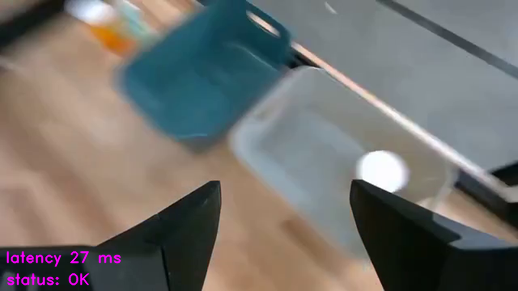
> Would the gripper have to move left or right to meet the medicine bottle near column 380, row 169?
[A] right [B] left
A
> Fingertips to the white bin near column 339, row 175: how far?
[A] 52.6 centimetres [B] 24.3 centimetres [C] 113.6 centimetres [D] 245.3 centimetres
B
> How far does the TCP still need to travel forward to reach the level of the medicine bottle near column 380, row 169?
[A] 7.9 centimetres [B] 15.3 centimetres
B
